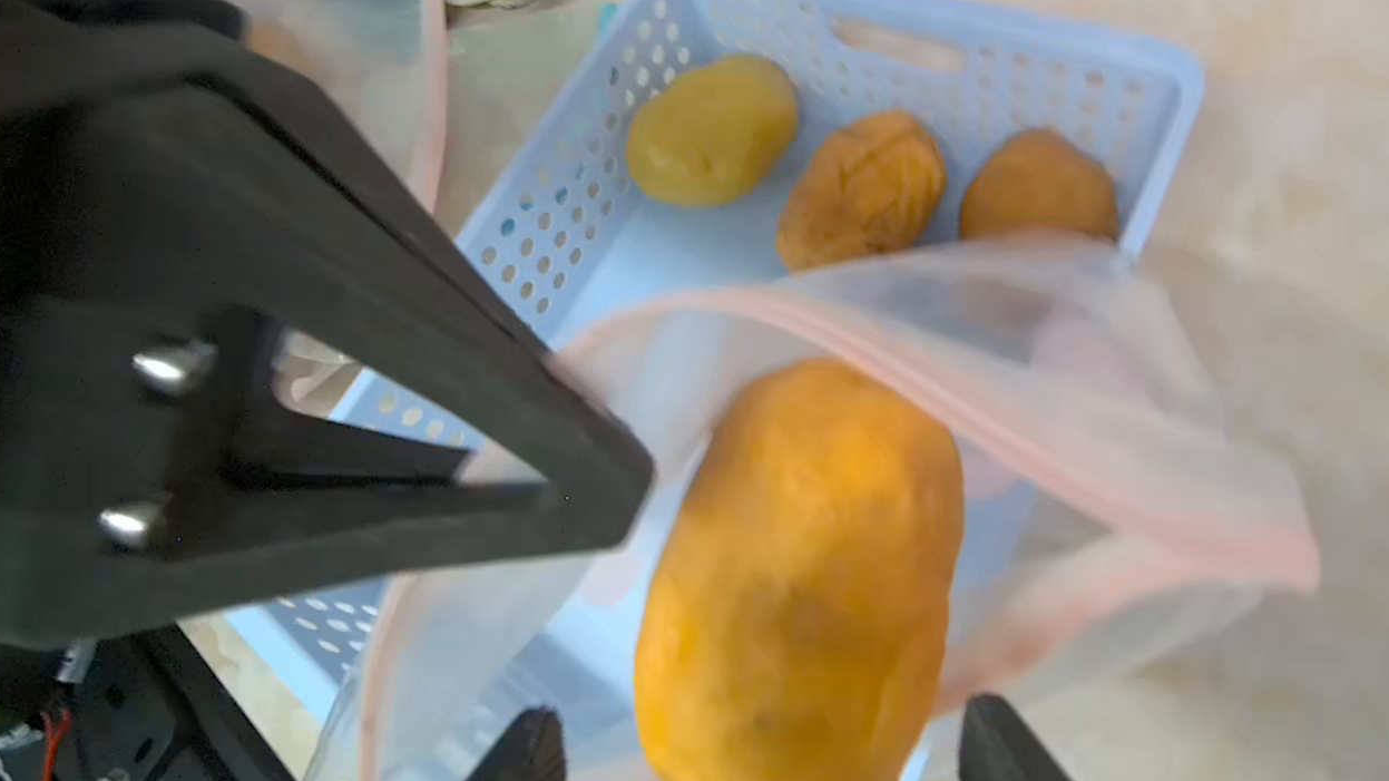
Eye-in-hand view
max dimension of the yellow potato at pixel 711,135 (m):
0.088
required jaw opening for the yellow potato at pixel 711,135 (m):
0.062
the yellow potato at pixel 711,135 depth (from camera) (m):
0.362
